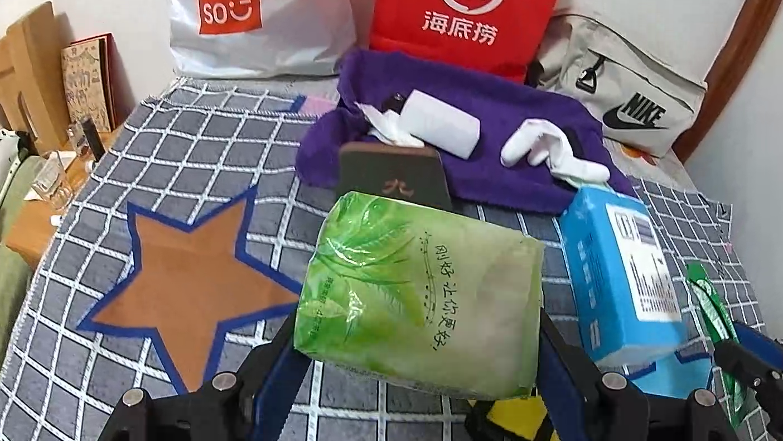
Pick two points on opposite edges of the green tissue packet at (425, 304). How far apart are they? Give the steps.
Actual size ≈ 5.4 cm
Edge pixels: (406, 385), (448, 212)
Apparent size = sqrt((448 - 406)^2 + (385 - 212)^2) = 178 px
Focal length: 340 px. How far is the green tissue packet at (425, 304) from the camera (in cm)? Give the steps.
Depth = focal length * actual size / apparent size = 340 * 5.4 / 178 = 10.3 cm
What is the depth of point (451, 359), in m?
0.090
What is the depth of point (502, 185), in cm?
30.1
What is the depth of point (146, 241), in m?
0.215
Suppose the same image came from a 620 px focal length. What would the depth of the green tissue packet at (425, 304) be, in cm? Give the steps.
Depth = focal length * actual size / apparent size = 620 * 5.4 / 178 = 18.8 cm
